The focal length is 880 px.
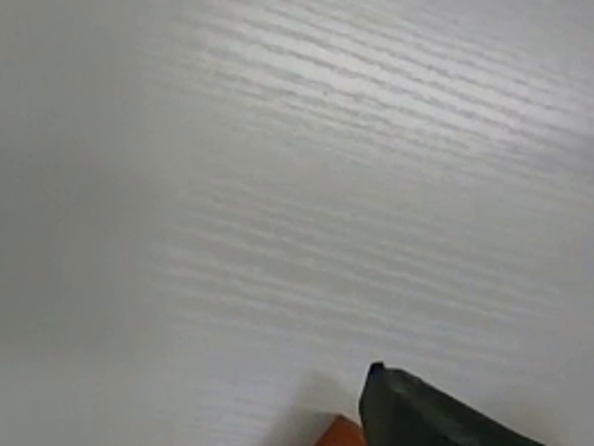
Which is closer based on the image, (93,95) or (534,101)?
(93,95)

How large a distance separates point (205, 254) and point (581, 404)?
0.14 metres

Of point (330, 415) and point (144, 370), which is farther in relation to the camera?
point (330, 415)

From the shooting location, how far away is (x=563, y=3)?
269 mm

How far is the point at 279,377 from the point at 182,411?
0.105 ft

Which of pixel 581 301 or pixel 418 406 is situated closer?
pixel 418 406

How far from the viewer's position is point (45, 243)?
0.808 ft

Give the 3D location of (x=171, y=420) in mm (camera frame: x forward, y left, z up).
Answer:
(271, 39, -62)

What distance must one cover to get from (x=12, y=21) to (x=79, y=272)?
0.240 feet

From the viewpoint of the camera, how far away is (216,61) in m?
0.25

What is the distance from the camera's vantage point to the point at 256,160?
0.26 m

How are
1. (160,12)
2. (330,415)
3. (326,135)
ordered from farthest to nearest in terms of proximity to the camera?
(330,415)
(326,135)
(160,12)

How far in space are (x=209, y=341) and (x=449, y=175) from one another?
8.7 cm

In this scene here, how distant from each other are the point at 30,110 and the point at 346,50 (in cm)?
9.0

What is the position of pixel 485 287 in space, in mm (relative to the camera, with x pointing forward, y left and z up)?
(287, -57, -21)

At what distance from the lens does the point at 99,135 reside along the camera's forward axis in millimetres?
243

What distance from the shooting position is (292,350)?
27.6 centimetres

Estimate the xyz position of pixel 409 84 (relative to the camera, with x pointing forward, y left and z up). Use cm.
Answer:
(26.3, -3.1, 3.9)

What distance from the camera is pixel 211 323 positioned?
26.6 centimetres

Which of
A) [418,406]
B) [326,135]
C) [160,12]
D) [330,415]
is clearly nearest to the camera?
[418,406]

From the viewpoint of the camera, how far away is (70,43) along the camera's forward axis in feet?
0.77

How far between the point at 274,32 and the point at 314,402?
115mm

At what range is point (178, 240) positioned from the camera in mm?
257
